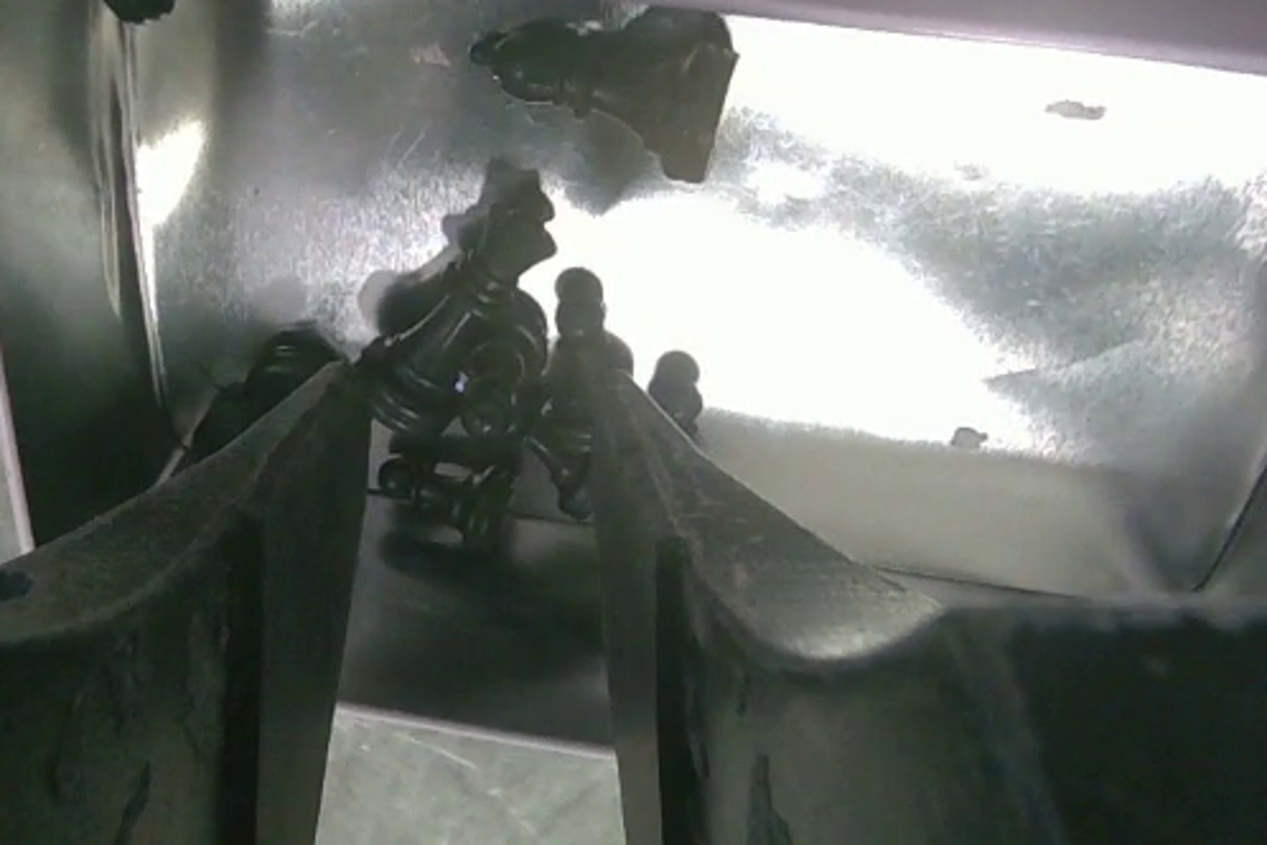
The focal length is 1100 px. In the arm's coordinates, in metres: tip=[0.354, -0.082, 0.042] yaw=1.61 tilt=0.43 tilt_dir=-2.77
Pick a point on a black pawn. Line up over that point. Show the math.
Black pawn: at (650, 72)
Where the gripper would land: (517, 273)
Offset right in the image ≈ 0.019 m
Offset up in the image ≈ 0.037 m
Image right, in the arm's axes = (cos(yaw), sin(yaw)) = (cos(1.61), sin(1.61)) = (-0.039, 0.999)
Image up, in the arm's axes = (-sin(yaw), cos(yaw)) = (-0.999, -0.039)
Move = offset right × image right + offset up × image up = 0.019 × (-0.039, 0.999) + 0.037 × (-0.999, -0.039) = (-0.038, 0.018) m
Target = tip + move = (0.354, -0.082) + (-0.038, 0.018) = (0.316, -0.064) m
Distance to move = √((-0.038)² + 0.018²) = 0.042 m
Lined up already (within 0.02 m)? 0.042 ≥ 0.02, so no
